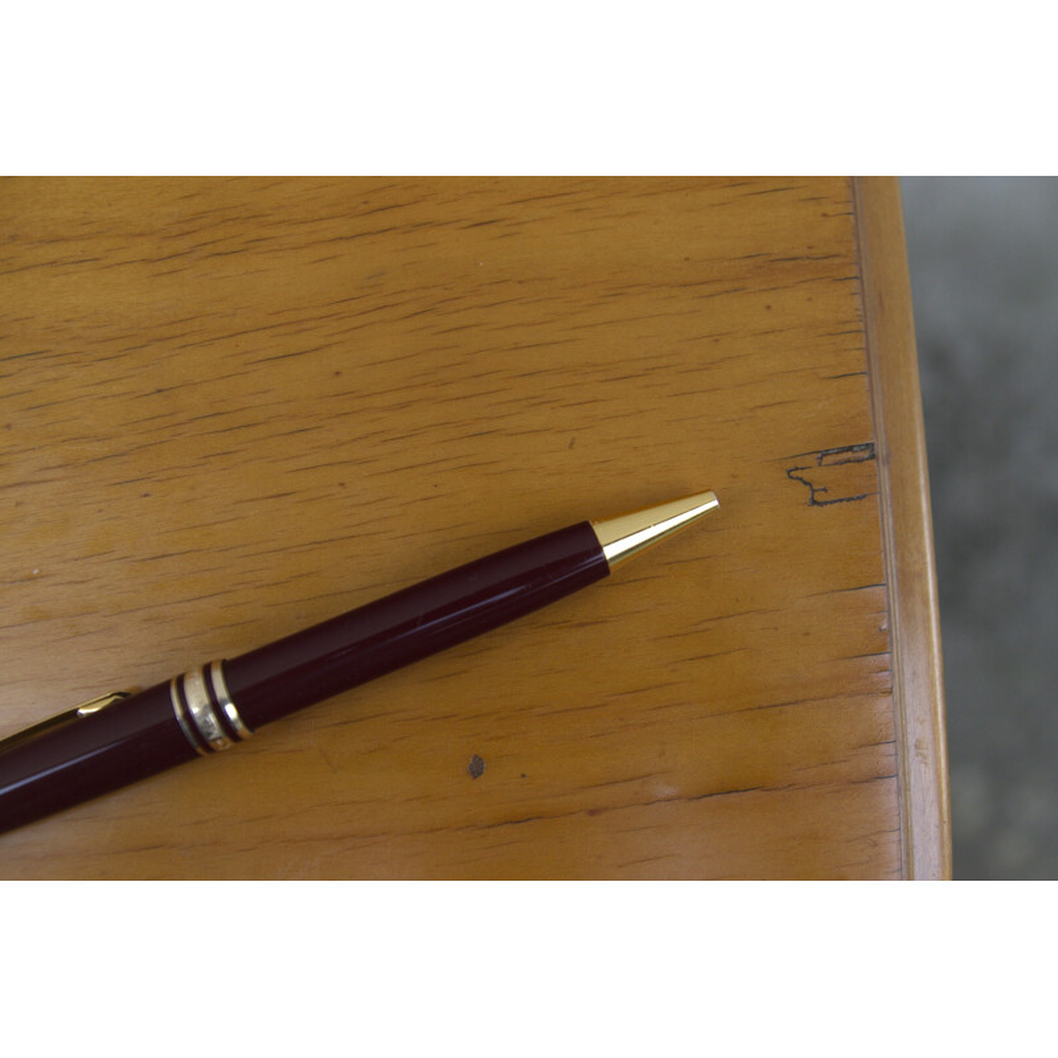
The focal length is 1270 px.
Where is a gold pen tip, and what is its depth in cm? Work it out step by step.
Location: (650, 525)
Opposite edges: (601, 545), (716, 497)
Apparent size = sqrt((716 - 601)^2 + (545 - 497)^2) = 125 px
Physical size: about 1.7 cm
Distance = focal length * physical size / apparent size = 1270 * 1.7 / 125 = 17.3 cm
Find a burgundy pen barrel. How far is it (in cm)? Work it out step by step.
Location: (413, 623)
Opposite edges: (233, 697), (601, 546)
Apparent size = sqrt((601 - 233)^2 + (697 - 546)^2) = 398 px
Physical size: about 5.2 cm
Distance = focal length * physical size / apparent size = 1270 * 5.2 / 398 = 16.6 cm
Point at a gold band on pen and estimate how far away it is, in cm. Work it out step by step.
Location: (206, 709)
Opposite edges: (189, 671), (225, 749)
Apparent size = sqrt((225 - 189)^2 + (749 - 671)^2) = 86 px
Physical size: about 1.1 cm
Distance = focal length * physical size / apparent size = 1270 * 1.1 / 86 = 16.2 cm
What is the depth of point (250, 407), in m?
0.178
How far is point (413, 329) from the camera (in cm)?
17.8
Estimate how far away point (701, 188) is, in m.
0.181
